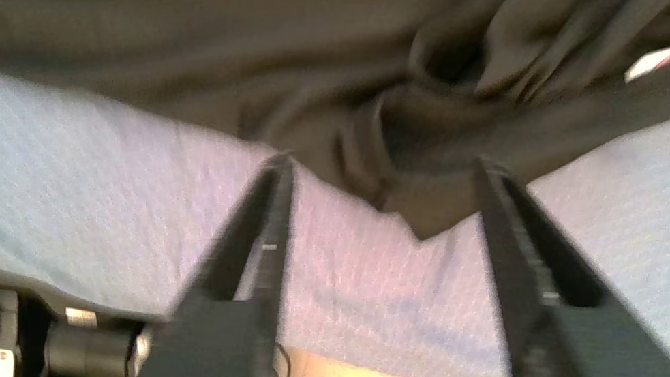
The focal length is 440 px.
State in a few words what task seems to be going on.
handling or folding a garment

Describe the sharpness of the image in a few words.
blurry and low resolution

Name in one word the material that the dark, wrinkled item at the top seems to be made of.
fabric

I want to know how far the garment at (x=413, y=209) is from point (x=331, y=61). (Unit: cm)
About 8.6 cm.

